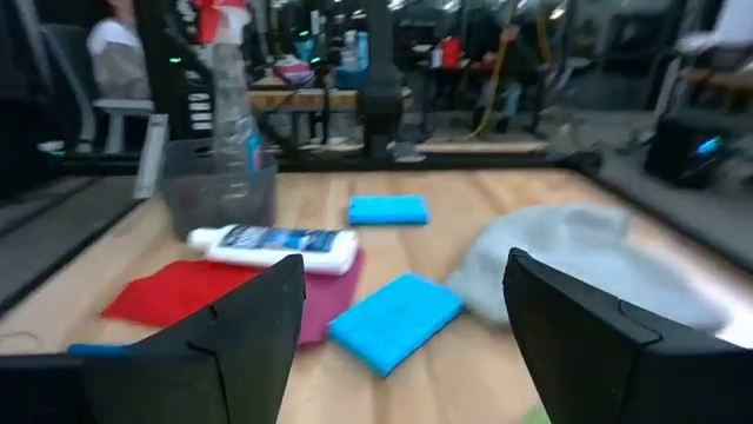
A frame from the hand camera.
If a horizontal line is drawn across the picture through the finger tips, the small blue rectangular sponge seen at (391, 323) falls below it.
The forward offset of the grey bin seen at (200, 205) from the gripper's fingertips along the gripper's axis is 34.5cm.
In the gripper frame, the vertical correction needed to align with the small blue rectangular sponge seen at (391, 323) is 14.1cm down.
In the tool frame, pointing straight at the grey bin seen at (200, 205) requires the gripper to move down.
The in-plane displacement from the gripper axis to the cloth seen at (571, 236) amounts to 21.8cm to the right and 12.8cm down.
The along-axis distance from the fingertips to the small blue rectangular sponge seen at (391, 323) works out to 16.4cm.
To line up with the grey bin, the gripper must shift left.
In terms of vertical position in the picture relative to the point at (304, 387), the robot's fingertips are further up.
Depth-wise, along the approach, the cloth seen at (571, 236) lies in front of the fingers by 30.8cm.
